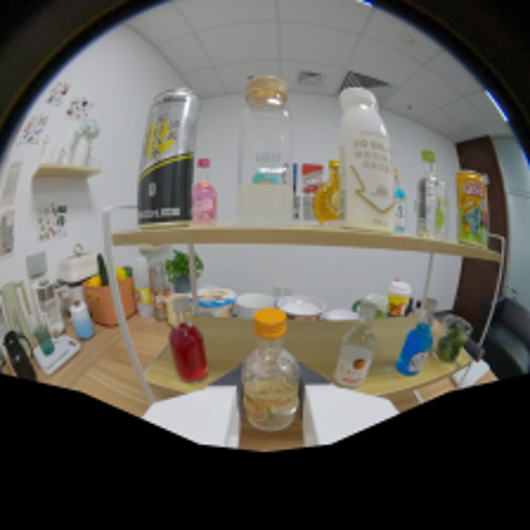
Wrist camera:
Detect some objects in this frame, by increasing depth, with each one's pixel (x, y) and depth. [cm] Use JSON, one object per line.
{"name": "clear bottle with label", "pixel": [365, 140], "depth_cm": 13.2}
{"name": "clear bottle with label", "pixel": [431, 195], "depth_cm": 14.0}
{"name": "black and silver can", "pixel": [166, 159], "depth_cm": 14.4}
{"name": "glass bottle with wooden lid", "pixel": [266, 173], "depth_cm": 14.5}
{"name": "clear bottle with label", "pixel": [358, 346], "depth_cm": 17.8}
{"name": "blue liquid bottle", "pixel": [417, 344], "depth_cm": 17.9}
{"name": "red liquid bottle", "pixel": [185, 341], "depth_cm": 18.9}
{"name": "clear bottle with label", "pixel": [401, 199], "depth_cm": 23.7}
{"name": "yellow glass bottle", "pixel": [327, 199], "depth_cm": 25.7}
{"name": "pink bottle", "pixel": [204, 199], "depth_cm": 26.3}
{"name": "white yogurt bottle", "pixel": [398, 292], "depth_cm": 58.6}
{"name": "clear bottle with label", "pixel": [157, 273], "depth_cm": 61.2}
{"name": "clear bottle with label", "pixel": [140, 268], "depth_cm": 61.8}
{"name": "green potted plant", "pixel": [178, 266], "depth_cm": 134.4}

